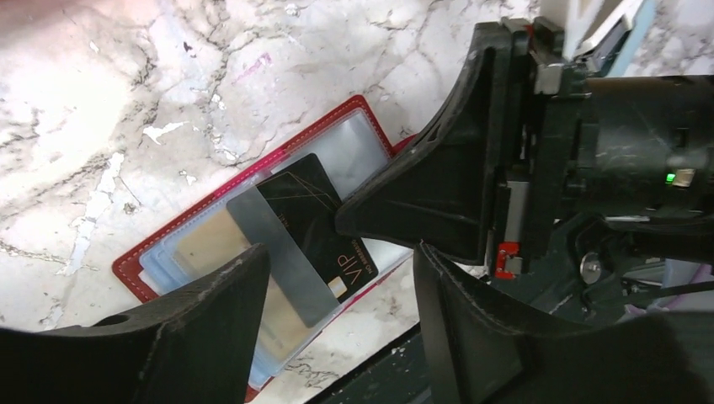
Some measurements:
Prompt: What's the 3D distance the black VIP credit card located at <316, 203> to the gold card located at <202, 244> (centimetres)? Leave out the unit.
Response: 6.3

Prompt: Q: distance between the dark-red card holder located at <135, 263> and the grey card located at <281, 253> (centimetres)? Leave out the unit.
Response: 7.0

Prompt: Tell me if the dark-red card holder located at <135, 263> is beyond 37 cm from the camera. Answer yes or no.
Response: no

Prompt: Compute the depth of the black VIP credit card located at <316, 203> in camera coordinates. [centimetres] Leave out the unit.
Response: 20.3

